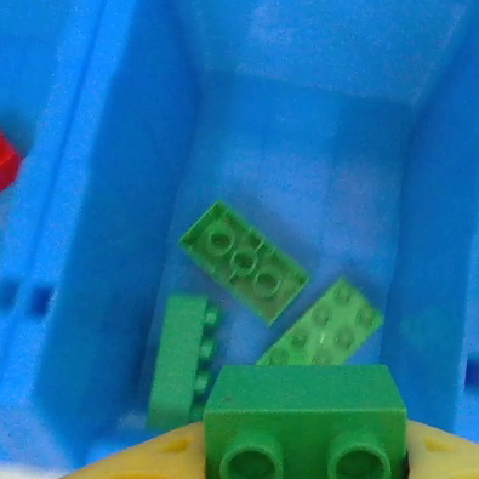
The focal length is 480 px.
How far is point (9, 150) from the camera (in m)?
0.253
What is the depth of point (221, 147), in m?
0.276
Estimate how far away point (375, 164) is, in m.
0.279
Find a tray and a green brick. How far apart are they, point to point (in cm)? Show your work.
Tray: pixel (313, 112), depth: about 28.1 cm
Green brick: pixel (306, 444), depth: about 7.4 cm
Difference across the image: about 12.0 cm
Depth difference = 28.1 - 7.4 = 20.7 cm
Distance = sqrt(difference across the image^2 + depth difference^2) = sqrt(12.0^2 + 20.7^2) = 23.9 cm
